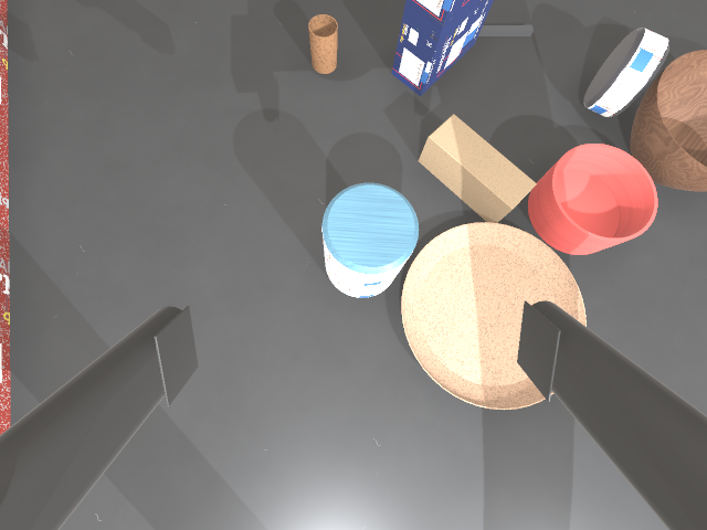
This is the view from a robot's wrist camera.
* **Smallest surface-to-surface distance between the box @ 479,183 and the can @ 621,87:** 0.137 m
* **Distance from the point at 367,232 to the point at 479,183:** 0.155 m
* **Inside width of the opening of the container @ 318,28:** 0.029 m
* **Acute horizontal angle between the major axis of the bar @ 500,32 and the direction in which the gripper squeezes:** 3 deg
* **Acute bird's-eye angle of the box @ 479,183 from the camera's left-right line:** 45 deg
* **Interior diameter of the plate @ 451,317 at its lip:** 0.181 m
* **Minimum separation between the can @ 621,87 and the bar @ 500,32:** 0.093 m
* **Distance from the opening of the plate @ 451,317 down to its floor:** 0.014 m
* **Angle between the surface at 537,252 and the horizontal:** 34 deg
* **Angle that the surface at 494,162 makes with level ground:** 0 deg
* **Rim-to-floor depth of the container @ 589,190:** 0.044 m
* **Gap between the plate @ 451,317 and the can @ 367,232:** 0.010 m
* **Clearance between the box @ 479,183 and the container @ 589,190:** 0.013 m
